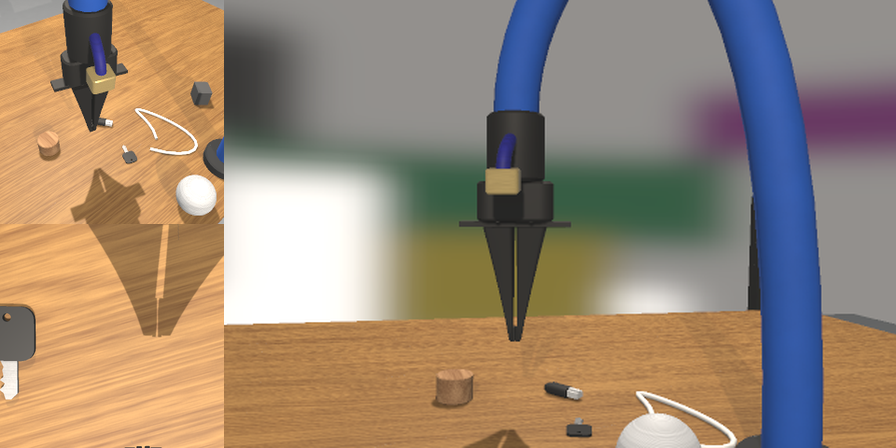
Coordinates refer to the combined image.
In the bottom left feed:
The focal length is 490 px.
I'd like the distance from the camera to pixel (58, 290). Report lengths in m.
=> About 0.235 m.
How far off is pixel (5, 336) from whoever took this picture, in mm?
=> About 238 mm.
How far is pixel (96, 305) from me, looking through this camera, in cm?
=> About 23.4 cm.
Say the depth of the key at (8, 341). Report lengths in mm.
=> About 238 mm.
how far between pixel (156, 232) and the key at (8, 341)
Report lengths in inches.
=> About 3.4 in.
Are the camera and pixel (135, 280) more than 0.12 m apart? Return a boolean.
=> True
